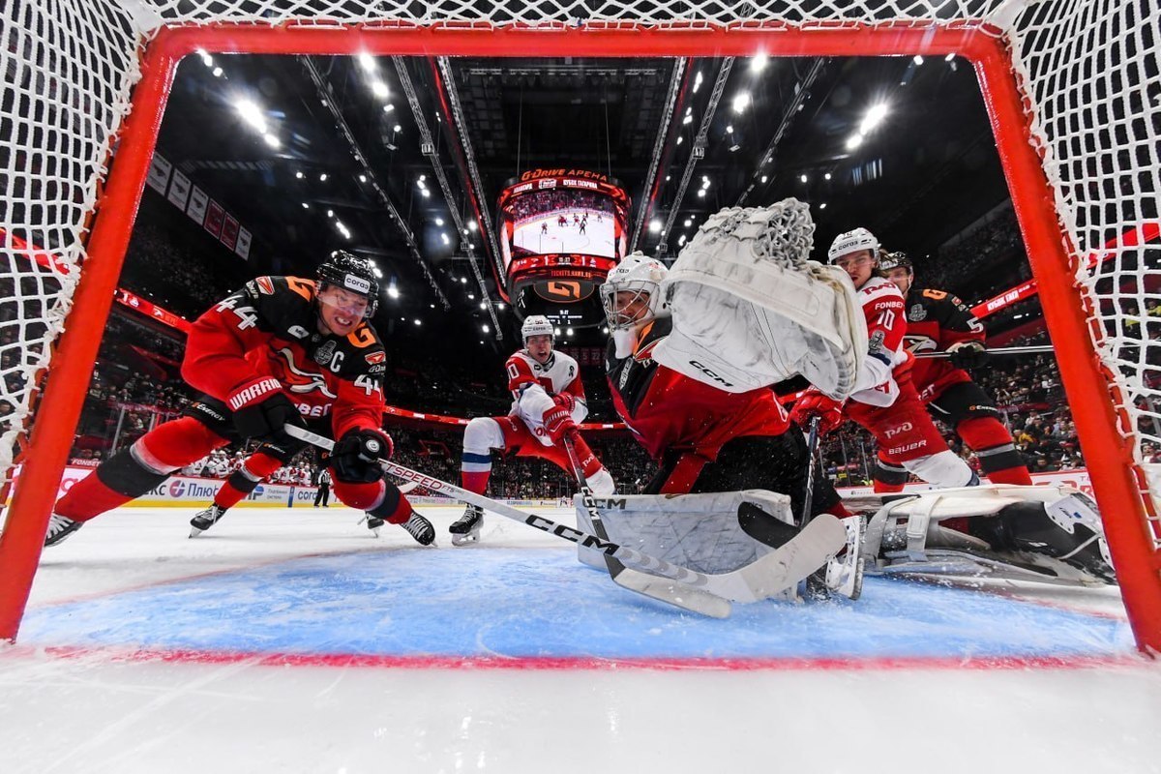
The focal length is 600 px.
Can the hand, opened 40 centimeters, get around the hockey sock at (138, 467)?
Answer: yes
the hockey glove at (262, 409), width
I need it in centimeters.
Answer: about 23.2 centimeters
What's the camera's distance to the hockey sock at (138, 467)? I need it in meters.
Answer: about 2.092 meters
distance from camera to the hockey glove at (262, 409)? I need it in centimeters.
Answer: about 209.0 centimeters
